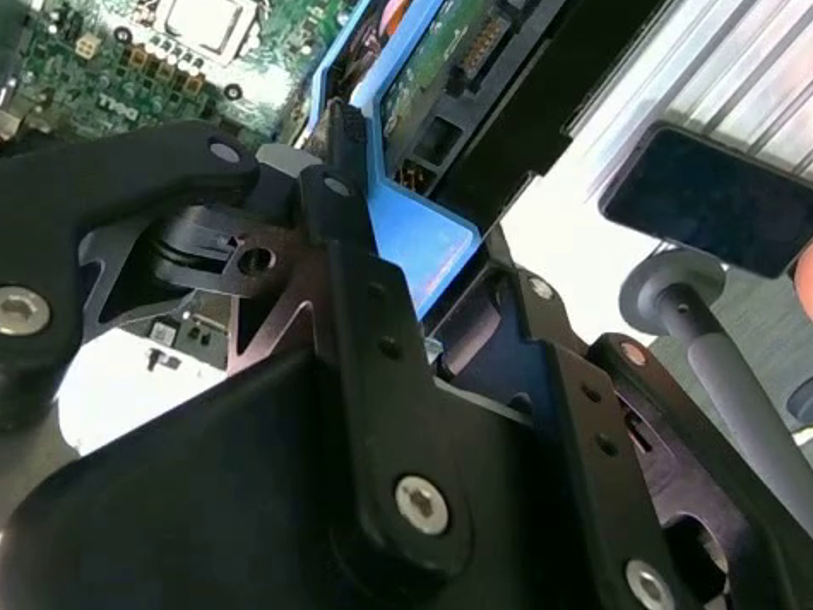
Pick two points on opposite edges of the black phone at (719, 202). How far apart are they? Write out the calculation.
True size ≈ 7.4 cm
Opposite edges: (701, 248), (739, 155)
Size in the image = √((739 − 701)² + (248 − 155)²) = 100 px
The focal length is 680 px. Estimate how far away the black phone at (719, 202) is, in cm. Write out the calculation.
Distance = focal length × true size ÷ size in the image = 680 × 7.4 ÷ 100 = 50.3 cm
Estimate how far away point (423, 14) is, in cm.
15.0
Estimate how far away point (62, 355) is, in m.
0.067
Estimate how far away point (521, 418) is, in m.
0.096
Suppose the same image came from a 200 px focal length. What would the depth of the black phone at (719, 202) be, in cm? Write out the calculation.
Distance = focal length × true size ÷ size in the image = 200 × 7.4 ÷ 100 = 14.8 cm
